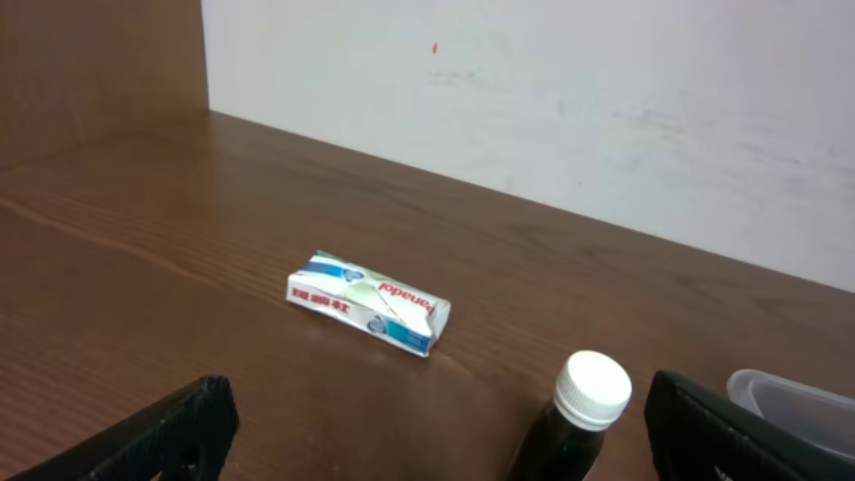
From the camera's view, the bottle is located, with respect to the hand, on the right.
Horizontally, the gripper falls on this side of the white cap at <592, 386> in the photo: left
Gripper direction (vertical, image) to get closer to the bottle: down.
